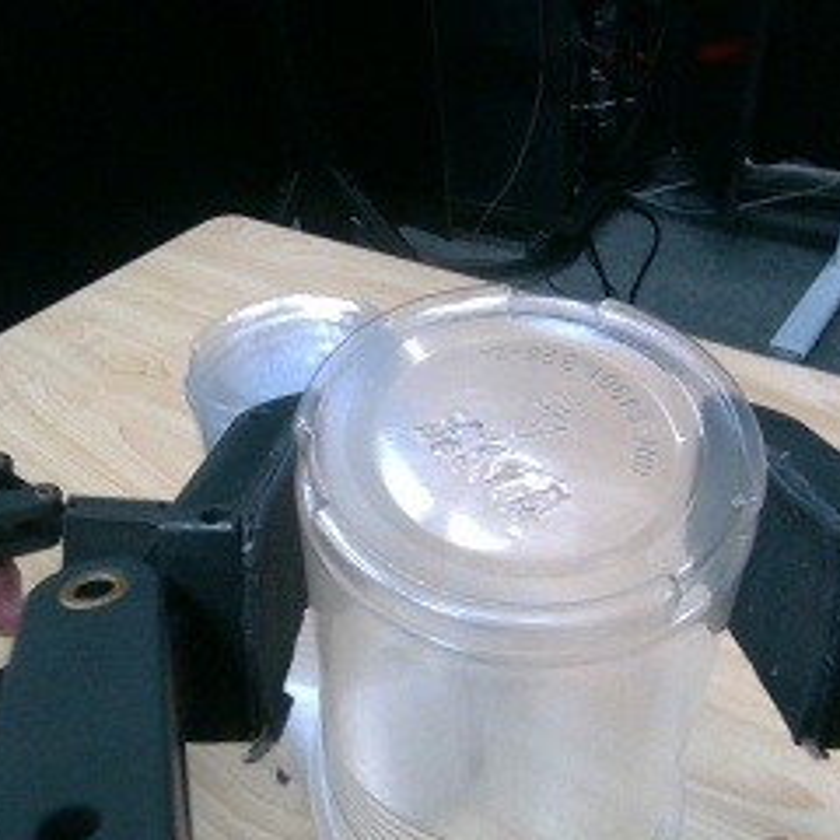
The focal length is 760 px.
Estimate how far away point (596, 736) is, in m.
0.079
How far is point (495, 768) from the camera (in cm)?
8.1
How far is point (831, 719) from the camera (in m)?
0.075
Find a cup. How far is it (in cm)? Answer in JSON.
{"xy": [260, 351], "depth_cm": 17.8}
